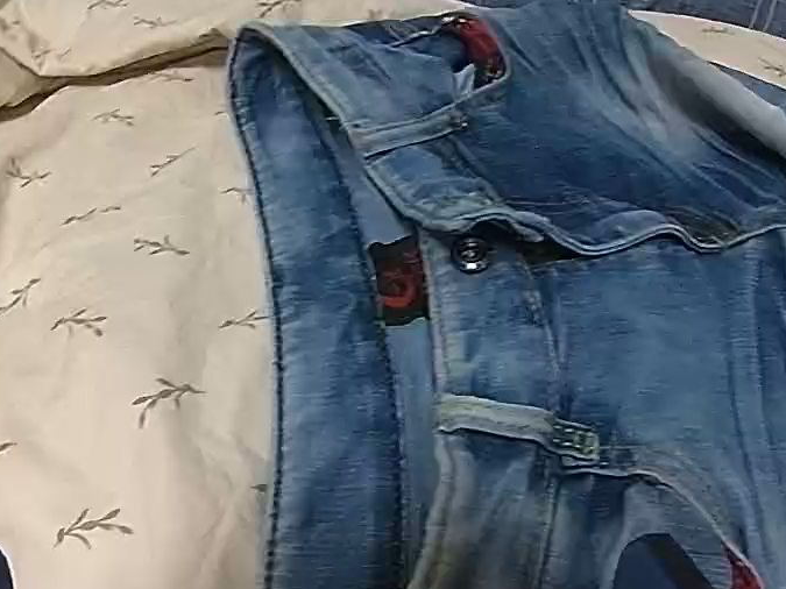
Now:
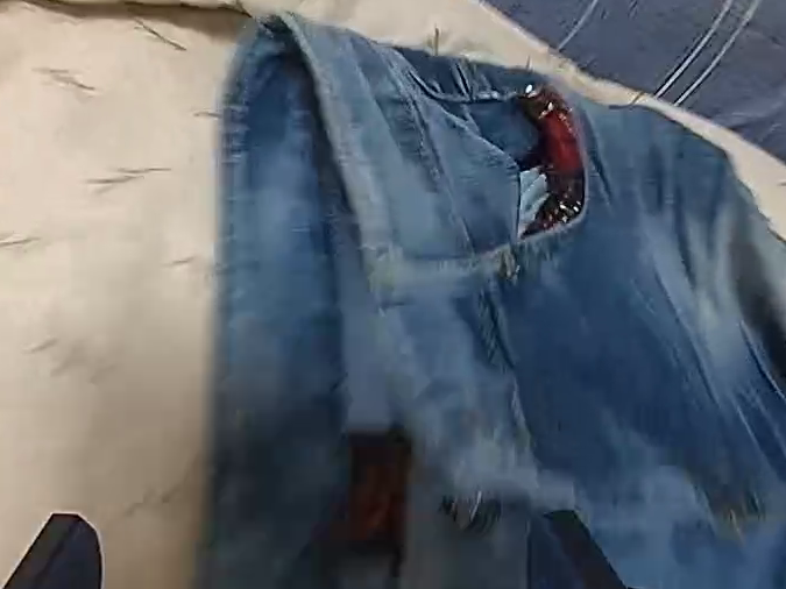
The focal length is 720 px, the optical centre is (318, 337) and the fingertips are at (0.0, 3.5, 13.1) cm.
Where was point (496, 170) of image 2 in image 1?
[430, 67]
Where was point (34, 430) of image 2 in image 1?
[143, 306]
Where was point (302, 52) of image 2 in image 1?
[268, 40]
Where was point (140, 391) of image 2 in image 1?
[213, 265]
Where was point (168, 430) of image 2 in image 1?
[237, 281]
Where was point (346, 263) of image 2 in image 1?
[342, 157]
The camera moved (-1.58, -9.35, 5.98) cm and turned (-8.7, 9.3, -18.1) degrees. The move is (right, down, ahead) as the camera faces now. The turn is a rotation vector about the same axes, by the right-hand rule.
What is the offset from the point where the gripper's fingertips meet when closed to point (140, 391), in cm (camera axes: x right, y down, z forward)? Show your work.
Match in image 1: (213, 265)
Lens distortion: small
With the camera's turn undone = (213, 265) rotated by (8.7, -9.3, 18.1) degrees = (134, 98)
Shift in y = 98 - 391 = -293 px
Pixels from centre = 98 - 337 = -239 px
Depth = (focal length · move down - pixels from centre · move ahead) / shift = (720 · (-9.35) - (-239) · 5.98) / (-293) = (-6732 - (-1429.22)) / (-293) = -5302.78 / (-293) = 18.1 cm
Right of the camera = (x - centre x) · depth / focal length = (140 - 318) · 18.1 / 720 = -4.5 cm
Down from the camera = (y - centre y) · depth / focal length = (391 - 337) · 18.1 / 720 = 1.4 cm
Offset = (right, down, depth) - fingertips = (-4.5, 1.4, 18.1) - (0.0, 3.5, 13.1) = (-4.5, -2.1, 5.0) cm
If I closed now, would that point be between the fingertips? no
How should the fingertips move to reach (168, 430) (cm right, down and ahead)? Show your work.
Match in image 1: (237, 281)
Lens distortion: small
With the camera's turn undone = (237, 281) rotated by (8.7, -9.3, 18.1) degrees = (154, 124)
Shift in y = 124 - 430 = -306 px
Pixels from centre = 124 - 337 = -213 px
Depth = (focal length · move down - pixels from centre · move ahead) / shift = (720 · (-9.35) - (-213) · 5.98) / (-306) = (-6732 - (-1273.74)) / (-306) = -5458.26 / (-306) = 17.8 cm
Right of the camera = (x - centre x) · depth / focal length = (168 - 318) · 17.8 / 720 = -3.7 cm
Down from the camera = (y - centre y) · depth / focal length = (430 - 337) · 17.8 / 720 = 2.3 cm
Offset = (right, down, depth) - fingertips = (-3.7, 2.3, 17.8) - (0.0, 3.5, 13.1) = (-3.7, -1.2, 4.7) cm
If I closed now, would that point be between the fingertips? no
